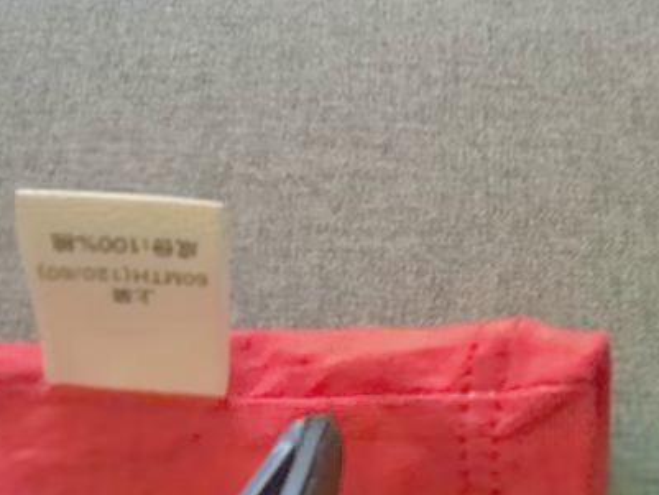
distance from camera to the point at x=635, y=425?
A: 8.5 cm
B: 6.0 cm
C: 12.0 cm
D: 4.2 cm

C: 12.0 cm

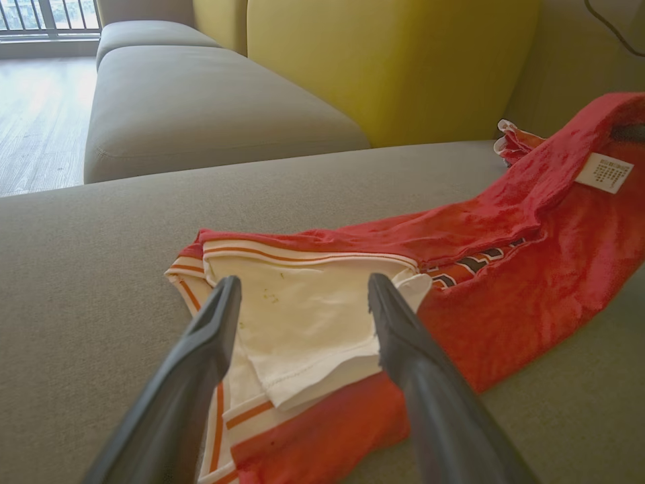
distance from camera to the point at x=416, y=262?
A: 5.8 cm
B: 25.6 cm
C: 12.2 cm

B: 25.6 cm

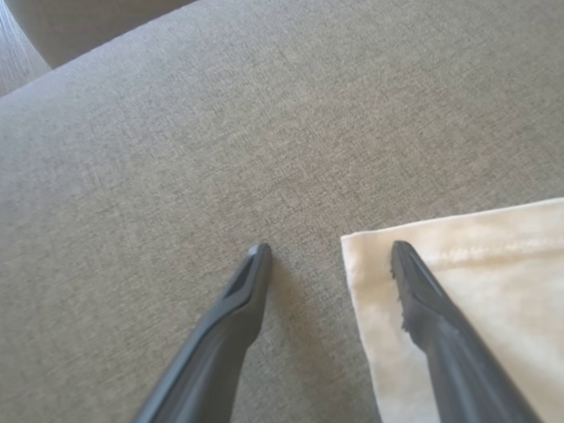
distance from camera to the point at x=22, y=234?
A: 60.2 cm
B: 12.9 cm
C: 6.0 cm
D: 27.8 cm

B: 12.9 cm

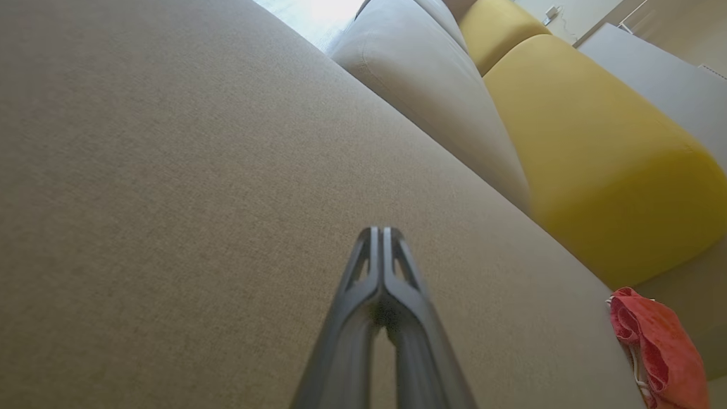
distance from camera to the point at x=675, y=73?
A: 218.2 cm
B: 110.8 cm

B: 110.8 cm

